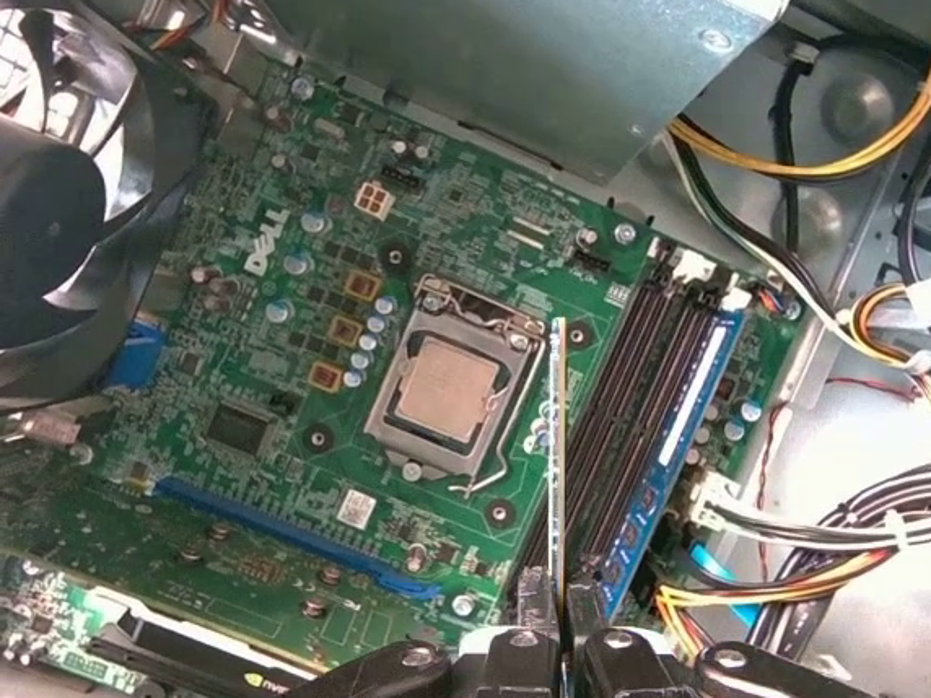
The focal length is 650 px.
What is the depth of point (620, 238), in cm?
24.7
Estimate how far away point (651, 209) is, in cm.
25.9
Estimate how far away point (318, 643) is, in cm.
18.6
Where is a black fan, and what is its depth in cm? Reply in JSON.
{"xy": [91, 192], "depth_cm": 15.0}
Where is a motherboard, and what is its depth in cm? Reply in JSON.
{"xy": [310, 480], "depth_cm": 24.6}
